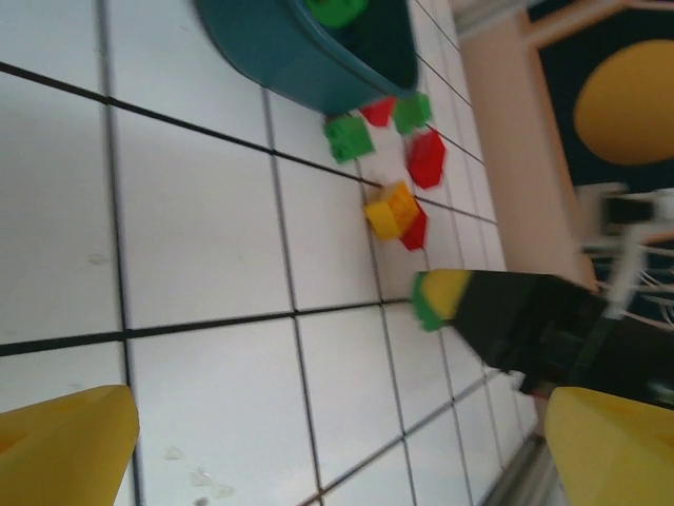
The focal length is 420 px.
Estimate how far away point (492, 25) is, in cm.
71.7
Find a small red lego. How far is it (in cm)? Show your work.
Position in the image: (424, 160)
Endpoints: (408, 155), (443, 161)
Span in pixels = sqrt((443 - 408)^2 + (161 - 155)^2) = 36 px
Actual span ≈ 3.6 cm
Depth = focal length * actual span / span in pixels = 420 * 3.6 / 36 = 42.0 cm
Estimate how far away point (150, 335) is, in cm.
17.1
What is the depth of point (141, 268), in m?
0.174
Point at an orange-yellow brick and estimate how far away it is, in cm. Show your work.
Position in the image: (392, 213)
Endpoints: (382, 190), (403, 234)
Span in pixels = sqrt((403 - 382)^2 + (234 - 190)^2) = 49 px
Actual span ≈ 4.0 cm
Depth = focal length * actual span / span in pixels = 420 * 4.0 / 49 = 34.3 cm
